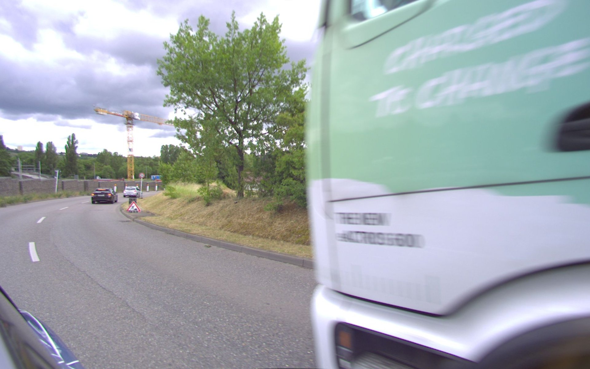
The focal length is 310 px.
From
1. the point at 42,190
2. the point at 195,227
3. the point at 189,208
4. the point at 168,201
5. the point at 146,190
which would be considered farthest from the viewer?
the point at 146,190

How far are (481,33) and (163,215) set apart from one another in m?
17.2

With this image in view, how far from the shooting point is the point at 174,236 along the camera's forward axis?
10.2 meters

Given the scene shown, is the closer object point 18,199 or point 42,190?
point 18,199

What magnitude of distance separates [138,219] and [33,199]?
2034cm

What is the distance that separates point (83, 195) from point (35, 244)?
1546 inches

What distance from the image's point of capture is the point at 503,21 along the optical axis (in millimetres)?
1149

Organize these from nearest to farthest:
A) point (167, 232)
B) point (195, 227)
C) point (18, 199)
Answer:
point (167, 232) < point (195, 227) < point (18, 199)

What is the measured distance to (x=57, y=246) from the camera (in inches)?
344

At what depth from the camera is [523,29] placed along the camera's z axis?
1051 millimetres

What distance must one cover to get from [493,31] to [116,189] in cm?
6264

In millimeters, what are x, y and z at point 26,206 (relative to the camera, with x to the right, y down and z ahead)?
(-22435, 1873, 26040)

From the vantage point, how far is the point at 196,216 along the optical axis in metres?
13.6

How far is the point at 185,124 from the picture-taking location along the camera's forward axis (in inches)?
577

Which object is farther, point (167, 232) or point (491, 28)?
point (167, 232)

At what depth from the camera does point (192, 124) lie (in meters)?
15.0

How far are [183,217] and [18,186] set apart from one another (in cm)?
2513

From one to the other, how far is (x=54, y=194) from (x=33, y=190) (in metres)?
3.72

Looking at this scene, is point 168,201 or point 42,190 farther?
point 42,190

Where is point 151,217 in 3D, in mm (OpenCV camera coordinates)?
(-8036, 1930, 17684)

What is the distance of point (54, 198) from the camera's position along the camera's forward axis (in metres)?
32.6

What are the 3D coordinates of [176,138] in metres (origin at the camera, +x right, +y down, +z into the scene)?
(-6.95, -2.65, 18.65)

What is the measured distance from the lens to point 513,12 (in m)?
1.00
